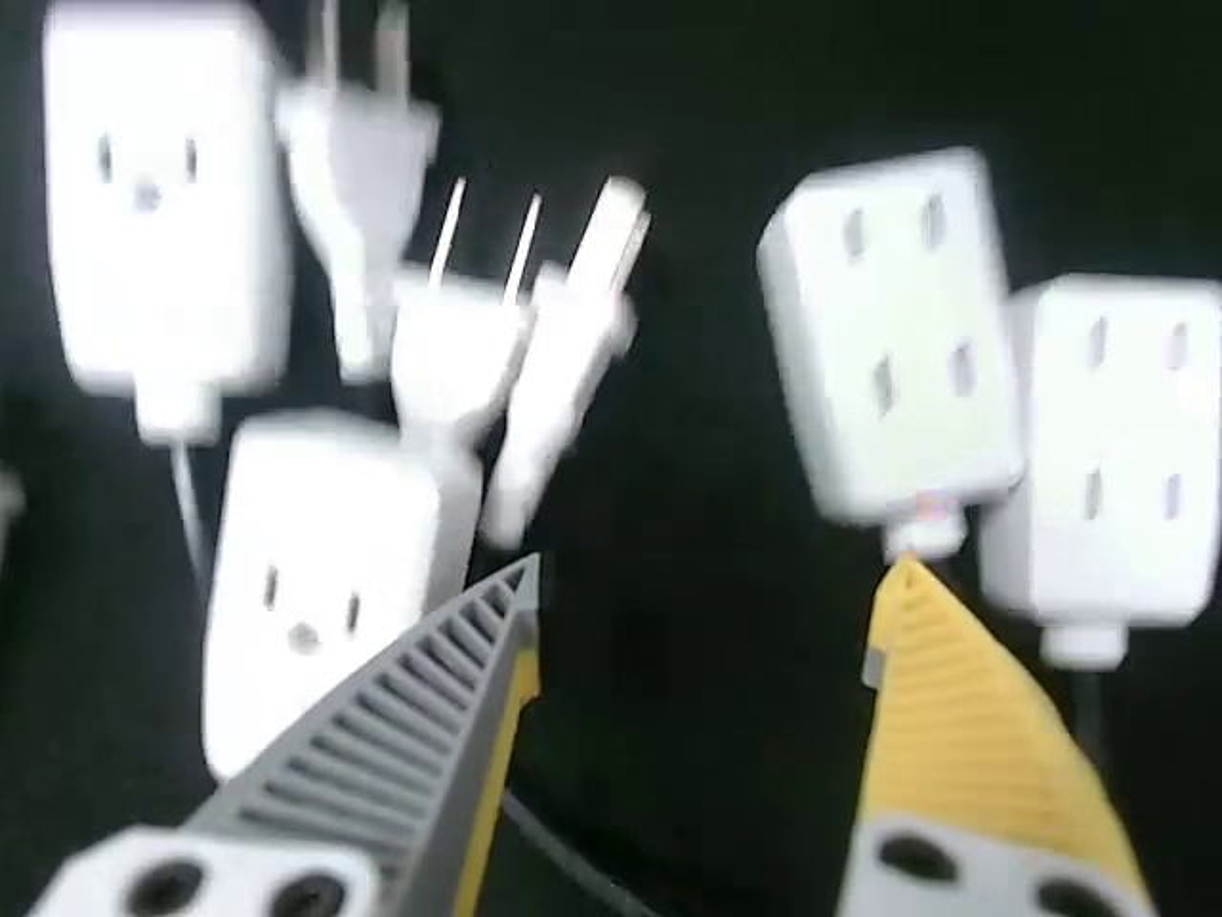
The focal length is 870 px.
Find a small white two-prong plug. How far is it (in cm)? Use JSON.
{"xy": [358, 144], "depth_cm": 13.3}
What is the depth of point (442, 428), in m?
0.13
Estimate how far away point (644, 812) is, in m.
0.14
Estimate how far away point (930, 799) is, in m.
0.08
